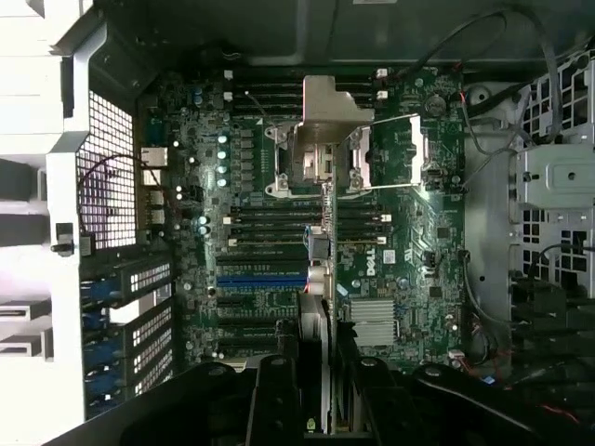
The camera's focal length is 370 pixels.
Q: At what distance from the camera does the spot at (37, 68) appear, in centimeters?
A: around 37.3 cm
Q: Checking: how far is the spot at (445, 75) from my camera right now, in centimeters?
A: around 35.4 cm
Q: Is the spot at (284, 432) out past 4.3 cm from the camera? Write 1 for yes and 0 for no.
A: 1
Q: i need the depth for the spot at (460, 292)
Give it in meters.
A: around 0.358 m
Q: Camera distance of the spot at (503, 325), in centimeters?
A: around 36.2 cm
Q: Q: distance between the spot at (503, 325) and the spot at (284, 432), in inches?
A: around 14.2 in
